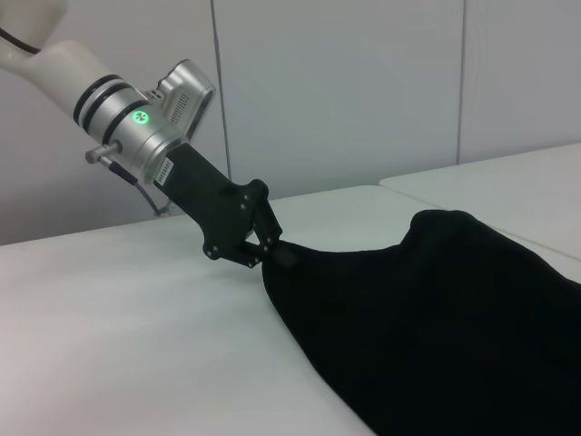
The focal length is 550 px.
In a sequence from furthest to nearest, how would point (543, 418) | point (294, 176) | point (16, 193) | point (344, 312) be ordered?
point (294, 176), point (16, 193), point (344, 312), point (543, 418)

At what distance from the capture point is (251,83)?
0.80 m

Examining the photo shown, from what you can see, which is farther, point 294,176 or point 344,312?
point 294,176

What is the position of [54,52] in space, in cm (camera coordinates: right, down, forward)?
(-20.8, -14.4, 47.8)

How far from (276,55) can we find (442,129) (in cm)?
31.5

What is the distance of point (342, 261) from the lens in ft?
1.79

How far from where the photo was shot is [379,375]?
1.174ft

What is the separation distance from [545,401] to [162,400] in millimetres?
236

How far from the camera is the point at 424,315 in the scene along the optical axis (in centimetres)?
43.3

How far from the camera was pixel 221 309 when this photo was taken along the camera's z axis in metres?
0.48

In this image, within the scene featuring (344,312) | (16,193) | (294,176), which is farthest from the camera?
(294,176)

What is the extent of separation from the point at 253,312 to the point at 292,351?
76 mm

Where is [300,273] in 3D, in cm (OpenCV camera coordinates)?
(0.4, 5.1, 51.8)

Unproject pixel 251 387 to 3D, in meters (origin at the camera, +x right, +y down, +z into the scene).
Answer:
(-0.030, 0.112, 0.369)

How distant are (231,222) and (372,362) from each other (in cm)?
18.3

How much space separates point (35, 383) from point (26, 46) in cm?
28.4

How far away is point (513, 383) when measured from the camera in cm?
34.2

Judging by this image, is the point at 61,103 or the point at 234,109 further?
the point at 234,109

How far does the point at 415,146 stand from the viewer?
920mm

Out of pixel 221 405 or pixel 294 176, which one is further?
pixel 294 176

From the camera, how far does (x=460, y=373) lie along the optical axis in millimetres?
355

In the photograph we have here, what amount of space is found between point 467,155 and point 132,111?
2.123 feet

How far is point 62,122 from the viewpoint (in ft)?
2.41
